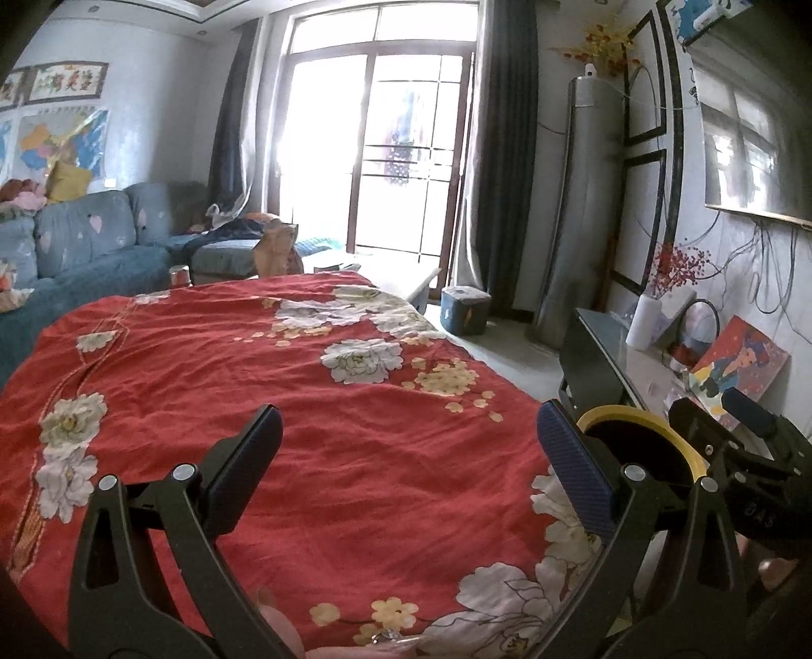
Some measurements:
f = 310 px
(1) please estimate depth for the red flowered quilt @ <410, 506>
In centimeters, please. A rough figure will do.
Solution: Approx. 22 cm.
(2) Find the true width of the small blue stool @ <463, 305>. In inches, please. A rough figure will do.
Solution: Approx. 12 in.
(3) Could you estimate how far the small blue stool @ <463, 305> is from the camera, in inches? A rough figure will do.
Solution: Approx. 74 in.
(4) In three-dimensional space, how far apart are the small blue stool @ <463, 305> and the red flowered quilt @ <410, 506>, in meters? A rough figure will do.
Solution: Approx. 1.72 m.
